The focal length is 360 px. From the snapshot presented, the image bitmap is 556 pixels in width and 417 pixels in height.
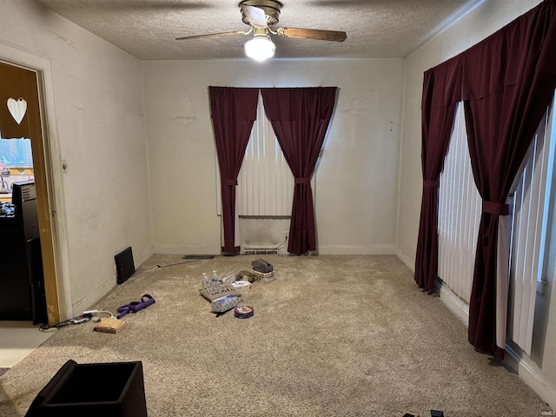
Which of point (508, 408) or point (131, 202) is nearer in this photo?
point (508, 408)

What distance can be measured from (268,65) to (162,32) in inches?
58.9

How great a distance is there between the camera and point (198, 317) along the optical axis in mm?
3041

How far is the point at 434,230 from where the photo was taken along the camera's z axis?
337 centimetres

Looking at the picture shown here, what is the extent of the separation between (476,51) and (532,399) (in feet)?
7.42

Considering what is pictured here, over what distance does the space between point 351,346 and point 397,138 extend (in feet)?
9.55

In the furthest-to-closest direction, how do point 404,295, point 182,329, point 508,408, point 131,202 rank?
point 131,202 → point 404,295 → point 182,329 → point 508,408

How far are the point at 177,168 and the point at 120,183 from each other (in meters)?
0.92

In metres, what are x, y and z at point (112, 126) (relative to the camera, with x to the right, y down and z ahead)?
(-1.73, -0.86, 3.75)

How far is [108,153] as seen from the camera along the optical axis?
3.64m

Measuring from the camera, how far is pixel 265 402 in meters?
2.01

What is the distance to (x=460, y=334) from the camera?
2.71m

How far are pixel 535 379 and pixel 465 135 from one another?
5.65 ft

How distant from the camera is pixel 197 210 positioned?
478 cm

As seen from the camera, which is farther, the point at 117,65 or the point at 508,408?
the point at 117,65

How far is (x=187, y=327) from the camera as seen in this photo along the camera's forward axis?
2.86 metres

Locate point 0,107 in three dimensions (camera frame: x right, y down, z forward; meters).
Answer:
(-2.62, -0.95, 3.39)

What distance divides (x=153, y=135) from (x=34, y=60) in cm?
208

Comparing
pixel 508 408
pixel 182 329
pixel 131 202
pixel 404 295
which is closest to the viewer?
pixel 508 408

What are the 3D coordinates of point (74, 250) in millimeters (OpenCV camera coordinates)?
(-1740, 360, 3066)

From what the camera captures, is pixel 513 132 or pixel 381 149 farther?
pixel 381 149

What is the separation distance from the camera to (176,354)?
2.50 m

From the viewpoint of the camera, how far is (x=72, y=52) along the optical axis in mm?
3033
